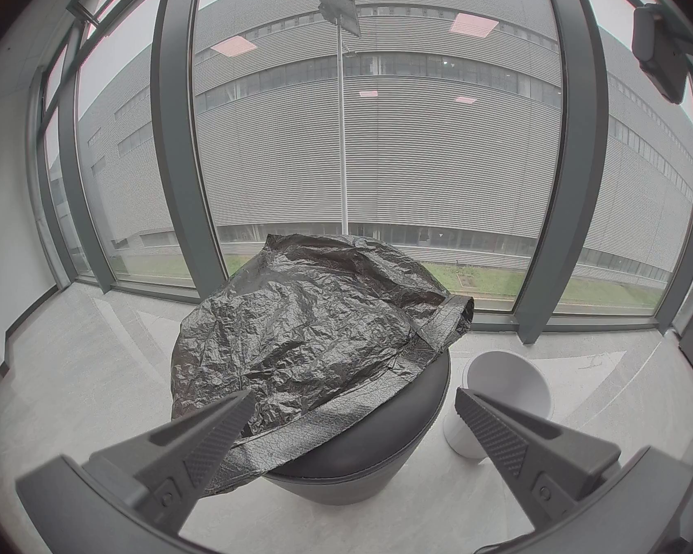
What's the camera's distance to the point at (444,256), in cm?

76.7cm

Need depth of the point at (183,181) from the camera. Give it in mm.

684mm

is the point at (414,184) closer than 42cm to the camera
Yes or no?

no

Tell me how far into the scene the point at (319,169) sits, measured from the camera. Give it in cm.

69.1cm

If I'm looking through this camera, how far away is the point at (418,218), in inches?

28.2in

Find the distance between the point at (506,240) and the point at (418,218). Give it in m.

0.364m

